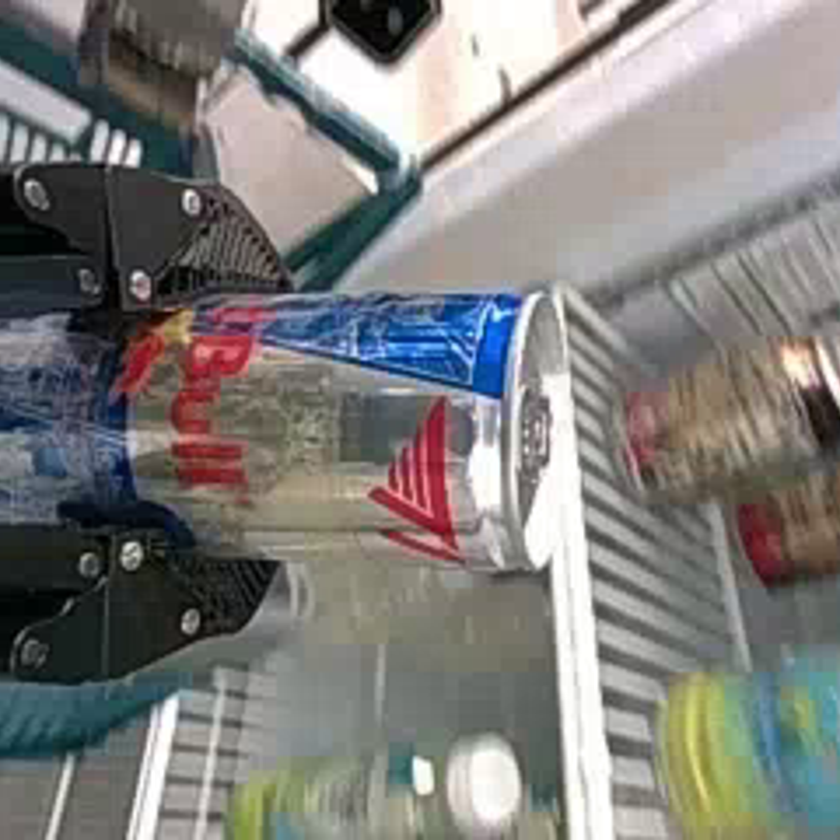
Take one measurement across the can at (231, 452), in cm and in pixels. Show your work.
True span ≈ 5.0 cm
Edges: (231, 299), (231, 554)
Apparent span = 554 − 299 = 255 px
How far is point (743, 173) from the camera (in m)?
0.33
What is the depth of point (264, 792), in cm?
44.4
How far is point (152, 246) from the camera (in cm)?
14.1
